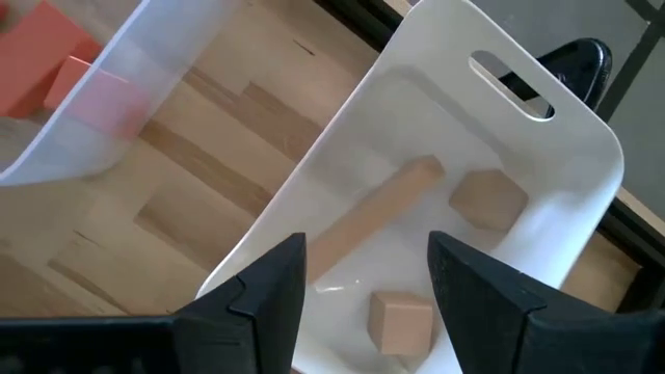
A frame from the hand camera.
Work out how far the wood bar at x=374, y=219 is from the camera's viewpoint.
Options: 33.4 centimeters | 21.9 centimeters
21.9 centimeters
Find the distance between the point at x=642, y=185 and the wood bar at x=374, y=219.
Options: 35.9 centimeters | 22.0 centimeters
22.0 centimeters
What's the distance from my viewpoint to the point at x=608, y=270?
Options: 4.0 centimeters | 26.9 centimeters | 14.2 centimeters | 7.6 centimeters
26.9 centimeters
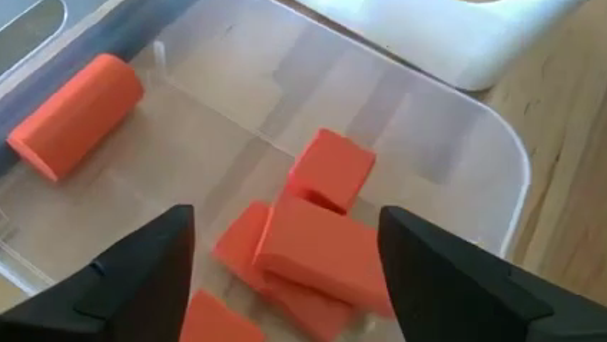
Work out how far the point at x=400, y=118 is from the camera's viewpoint.
Options: 57.5 centimeters | 26.4 centimeters
26.4 centimeters
Find the distance between the point at x=593, y=248 and the point at x=544, y=3.
Options: 6.5 centimeters | 22.6 centimeters | 12.2 centimeters
12.2 centimeters
What's the distance from my viewpoint to the point at x=593, y=248?
Options: 24.6 centimeters | 116.2 centimeters | 69.3 centimeters | 41.3 centimeters
24.6 centimeters
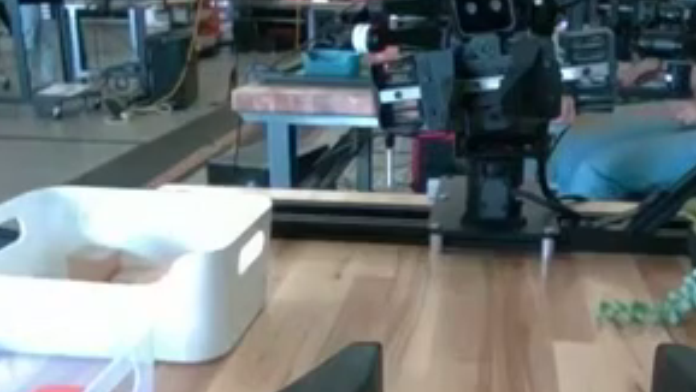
Work out how far the point at x=220, y=220 is from the camera's viewpoint.
Options: 63.0 centimeters | 34.6 centimeters
63.0 centimeters
Find the distance between the point at x=220, y=220 and the point at x=222, y=337.
Options: 3.2 centimeters | 6.3 centimeters | 12.2 centimeters
12.2 centimeters
What's the distance from my viewpoint to the point at x=85, y=239?
Options: 107.5 centimeters | 175.3 centimeters | 66.0 centimeters
66.0 centimeters
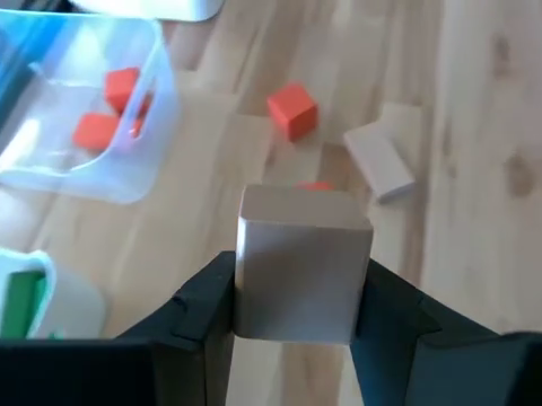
Work out how far the pale wood cube at x=303, y=262 is from the camera's viewpoint.
Options: 5.0 centimeters | 8.3 centimeters | 3.0 centimeters | 13.7 centimeters
8.3 centimeters
Find the distance between the point at x=49, y=53 and the pale wood cube at x=303, y=262.
Options: 23.3 centimeters | 40.7 centimeters
40.7 centimeters
What's the distance from my viewpoint to the point at x=372, y=59?
Options: 34.1 centimeters | 56.4 centimeters
34.1 centimeters
